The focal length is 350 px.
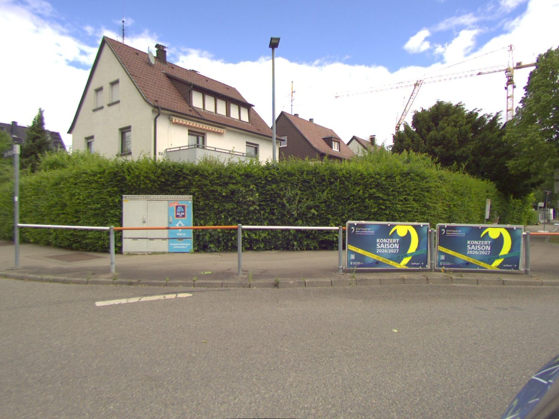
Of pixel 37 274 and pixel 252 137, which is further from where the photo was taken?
pixel 252 137

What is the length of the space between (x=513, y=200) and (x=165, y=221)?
22965mm

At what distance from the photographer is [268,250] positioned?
10.2 meters

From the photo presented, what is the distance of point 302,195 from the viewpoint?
10.4 meters

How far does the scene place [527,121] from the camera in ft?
58.6

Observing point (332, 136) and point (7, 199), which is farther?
point (332, 136)

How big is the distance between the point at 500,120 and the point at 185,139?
60.4 ft

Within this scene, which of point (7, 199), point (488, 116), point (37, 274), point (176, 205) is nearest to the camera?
point (37, 274)

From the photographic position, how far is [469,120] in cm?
2138

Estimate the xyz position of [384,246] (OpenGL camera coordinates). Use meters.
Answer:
(2.17, -0.74, -7.33)

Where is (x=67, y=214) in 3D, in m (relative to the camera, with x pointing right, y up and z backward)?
(-6.58, -0.14, -10.50)

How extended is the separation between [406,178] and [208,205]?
242 inches

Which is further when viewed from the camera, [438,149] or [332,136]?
[332,136]

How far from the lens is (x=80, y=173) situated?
10.2 meters

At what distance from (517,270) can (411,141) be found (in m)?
15.1

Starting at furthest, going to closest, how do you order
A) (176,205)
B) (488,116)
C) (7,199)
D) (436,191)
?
(488,116), (7,199), (436,191), (176,205)

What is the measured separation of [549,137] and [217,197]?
19670 mm

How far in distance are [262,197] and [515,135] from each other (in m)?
14.5

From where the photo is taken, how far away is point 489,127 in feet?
67.5

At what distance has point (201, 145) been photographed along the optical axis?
16541 mm

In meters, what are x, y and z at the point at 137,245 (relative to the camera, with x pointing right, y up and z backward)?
(-4.11, -1.01, -9.83)

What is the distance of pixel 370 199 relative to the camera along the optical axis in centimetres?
1054

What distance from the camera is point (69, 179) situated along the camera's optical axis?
33.9ft
